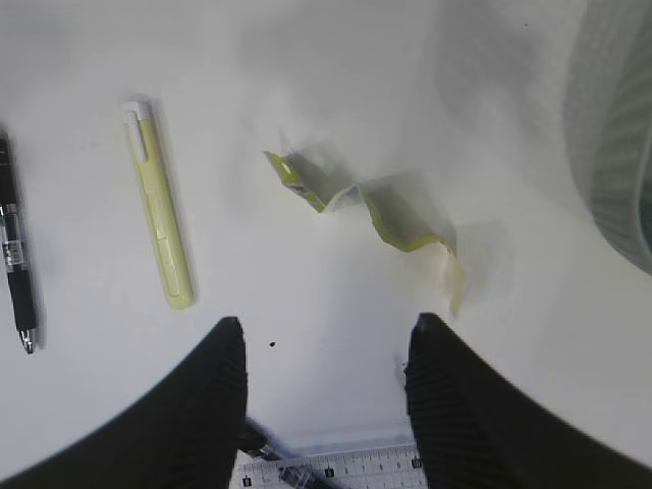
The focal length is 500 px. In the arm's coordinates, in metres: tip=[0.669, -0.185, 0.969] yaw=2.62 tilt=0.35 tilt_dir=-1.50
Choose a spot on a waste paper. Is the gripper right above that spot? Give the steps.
Waste paper: pixel (367, 204)
Spot straight below the gripper: (375, 231)
Gap right in the picture ≈ -0.005 m
Gap up in the picture ≈ 0.015 m
Picture right, in the arm's axes = (cos(yaw), sin(yaw)) = (cos(2.62), sin(2.62)) = (-0.867, 0.498)
Picture up, in the arm's axes = (-sin(yaw), cos(yaw)) = (-0.498, -0.867)
Move = gap right × picture right + gap up × picture up = -0.005 × (-0.867, 0.498) + 0.015 × (-0.498, -0.867) = (-0.003, -0.015) m
Goal = tip + move = (0.669, -0.185) + (-0.003, -0.015) = (0.666, -0.200) m
Distance to move = √((-0.003)² + (-0.015)²) = 0.015 m
Lined up (within 0.02 m)? 0.015 < 0.02, so yes
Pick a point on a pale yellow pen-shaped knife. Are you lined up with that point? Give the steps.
Pale yellow pen-shaped knife: pixel (158, 215)
Spot straight below the gripper: (375, 231)
Gap right in the picture ≈ -0.133 m
Gap up in the picture ≈ 0.005 m
Picture right, in the arm's axes = (cos(yaw), sin(yaw)) = (cos(2.62), sin(2.62)) = (-0.867, 0.498)
Picture up, in the arm's axes = (-sin(yaw), cos(yaw)) = (-0.498, -0.867)
Move = gap right × picture right + gap up × picture up = -0.133 × (-0.867, 0.498) + 0.005 × (-0.498, -0.867) = (0.113, -0.071) m
Goal = tip + move = (0.669, -0.185) + (0.113, -0.071) = (0.782, -0.256) m
Distance to move = √(0.113² + (-0.071)²) = 0.133 m
Lined up (within 0.02 m)? 0.133 ≥ 0.02, so no
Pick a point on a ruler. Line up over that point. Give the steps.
Ruler: pixel (336, 468)
Spot straight below the gripper: (375, 231)
Gap right in the picture ≈ -0.019 m
Gap up in the picture ≈ -0.135 m
Picture right, in the arm's axes = (cos(yaw), sin(yaw)) = (cos(2.62), sin(2.62)) = (-0.867, 0.498)
Picture up, in the arm's axes = (-sin(yaw), cos(yaw)) = (-0.498, -0.867)
Move = gap right × picture right + gap up × picture up = -0.019 × (-0.867, 0.498) + (-0.135) × (-0.498, -0.867) = (0.084, 0.108) m
Goal = tip + move = (0.669, -0.185) + (0.084, 0.108) = (0.753, -0.077) m
Distance to move = √(0.084² + 0.108²) = 0.137 m
Already lined up (within 0.02 m)? 0.137 ≥ 0.02, so no
